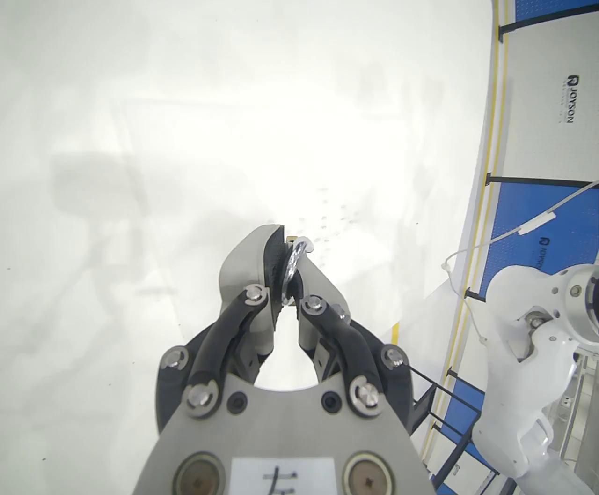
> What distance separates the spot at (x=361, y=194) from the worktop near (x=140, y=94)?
Approximately 22.7 cm
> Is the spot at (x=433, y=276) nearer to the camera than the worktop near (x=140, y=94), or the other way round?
The worktop near (x=140, y=94)
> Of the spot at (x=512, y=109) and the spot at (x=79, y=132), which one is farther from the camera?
The spot at (x=512, y=109)
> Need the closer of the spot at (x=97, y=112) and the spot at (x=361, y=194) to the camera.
The spot at (x=97, y=112)
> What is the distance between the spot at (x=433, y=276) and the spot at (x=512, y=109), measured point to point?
Approximately 287.4 cm
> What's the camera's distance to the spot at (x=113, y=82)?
Approximately 12.1 cm
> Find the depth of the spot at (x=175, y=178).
Approximately 15.5 cm
